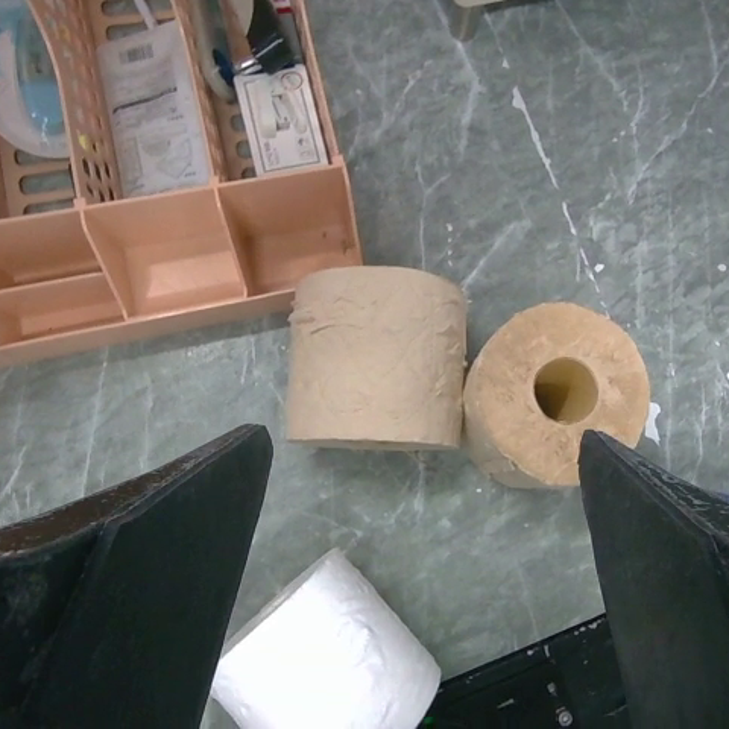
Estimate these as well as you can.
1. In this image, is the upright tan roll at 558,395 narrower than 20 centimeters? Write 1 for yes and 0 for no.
1
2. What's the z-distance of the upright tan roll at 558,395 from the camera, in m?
Close to 0.403 meters.
